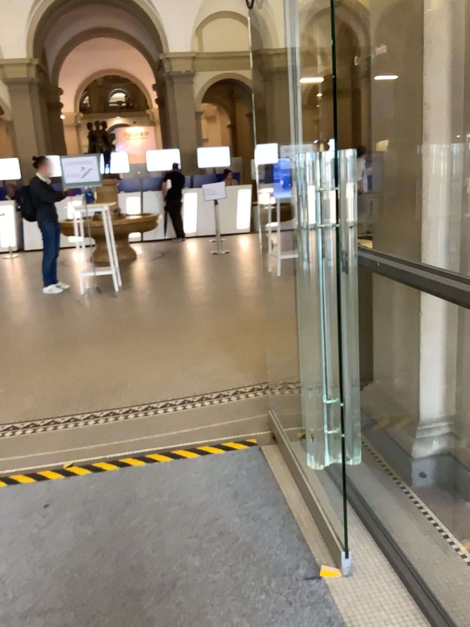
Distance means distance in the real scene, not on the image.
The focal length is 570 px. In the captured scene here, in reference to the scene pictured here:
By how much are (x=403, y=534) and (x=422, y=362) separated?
2.50ft

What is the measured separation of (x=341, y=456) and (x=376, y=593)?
49cm

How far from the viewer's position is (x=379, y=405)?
10.2 ft

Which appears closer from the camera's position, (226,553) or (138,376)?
(226,553)

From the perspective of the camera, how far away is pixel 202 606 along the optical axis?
2.03 metres

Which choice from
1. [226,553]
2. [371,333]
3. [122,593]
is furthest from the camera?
[371,333]

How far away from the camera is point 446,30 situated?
2.33 m

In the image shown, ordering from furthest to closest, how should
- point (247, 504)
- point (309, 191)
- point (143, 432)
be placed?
point (143, 432)
point (247, 504)
point (309, 191)

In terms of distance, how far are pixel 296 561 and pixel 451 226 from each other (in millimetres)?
1561

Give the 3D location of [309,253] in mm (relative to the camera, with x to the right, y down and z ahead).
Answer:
(260, -210, 2001)

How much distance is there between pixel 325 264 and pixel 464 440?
1.25 metres

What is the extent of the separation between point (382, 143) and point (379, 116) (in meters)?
0.13

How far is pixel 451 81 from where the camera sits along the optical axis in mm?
2395

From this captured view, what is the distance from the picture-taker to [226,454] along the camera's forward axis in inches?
123

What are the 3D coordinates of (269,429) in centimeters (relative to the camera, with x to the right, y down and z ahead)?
(20, 69, 339)

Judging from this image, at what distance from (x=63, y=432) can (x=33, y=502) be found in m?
0.77

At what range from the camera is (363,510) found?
2495 mm

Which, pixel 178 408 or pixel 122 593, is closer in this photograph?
pixel 122 593

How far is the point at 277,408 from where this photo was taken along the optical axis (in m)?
3.69

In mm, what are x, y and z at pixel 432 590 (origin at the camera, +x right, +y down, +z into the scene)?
(702, 983, 2033)

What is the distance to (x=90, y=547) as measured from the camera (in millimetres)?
2410

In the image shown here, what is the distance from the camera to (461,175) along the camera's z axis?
2438 millimetres

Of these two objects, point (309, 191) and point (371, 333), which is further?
point (371, 333)
